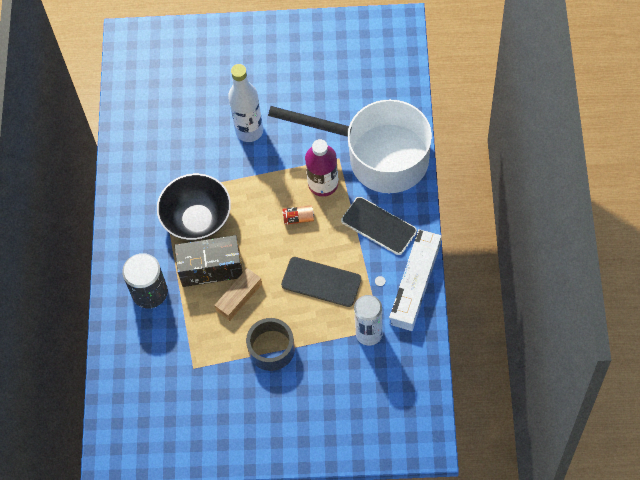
Query: Give the true size of the box at (208, 261) along its longest axis.
Options: 0.07 meters | 0.13 meters | 0.04 meters | 0.02 meters
Result: 0.13 meters
Query: Measure the width of the box at (208, 261) from the image.
Options: 0.09 meters | 0.16 meters
Result: 0.09 meters
Query: how far the box at (208, 261) from the bottle at (245, 106)
Options: 0.33 meters | 0.16 meters | 0.67 meters | 1.36 meters
Result: 0.33 meters
